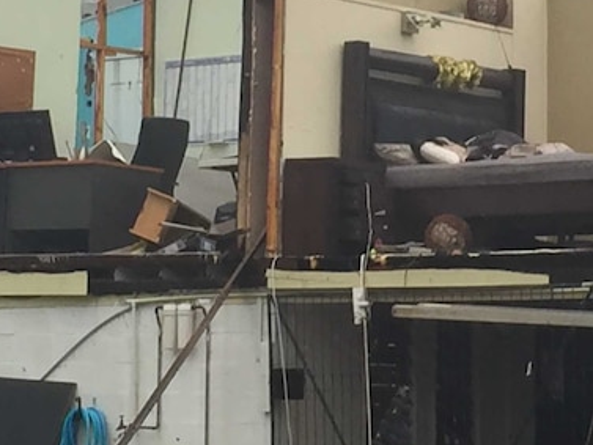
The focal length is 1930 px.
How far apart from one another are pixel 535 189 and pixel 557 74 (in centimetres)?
435

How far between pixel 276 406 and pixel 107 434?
161 cm

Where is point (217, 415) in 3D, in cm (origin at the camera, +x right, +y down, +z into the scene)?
(-64, 157, 1564)

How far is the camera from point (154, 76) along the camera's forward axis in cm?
1924

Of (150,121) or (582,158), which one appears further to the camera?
(150,121)

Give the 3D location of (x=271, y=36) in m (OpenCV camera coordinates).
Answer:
(-0.20, -1.52, 15.82)

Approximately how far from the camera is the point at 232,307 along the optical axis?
51.4 ft

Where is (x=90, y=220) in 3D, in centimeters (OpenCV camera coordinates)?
(-178, -1, 1675)

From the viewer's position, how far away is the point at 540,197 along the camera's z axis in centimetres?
1462

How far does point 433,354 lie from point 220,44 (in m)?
3.86

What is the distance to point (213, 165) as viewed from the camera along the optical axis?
1782 centimetres

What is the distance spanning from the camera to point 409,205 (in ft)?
50.6

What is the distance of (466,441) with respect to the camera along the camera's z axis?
17604mm

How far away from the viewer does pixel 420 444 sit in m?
17.1

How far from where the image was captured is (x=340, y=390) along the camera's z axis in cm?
1614

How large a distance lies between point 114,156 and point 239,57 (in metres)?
2.03

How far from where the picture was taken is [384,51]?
16630 mm

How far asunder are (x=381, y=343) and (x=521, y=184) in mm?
2234

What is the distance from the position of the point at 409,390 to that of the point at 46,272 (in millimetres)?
3315
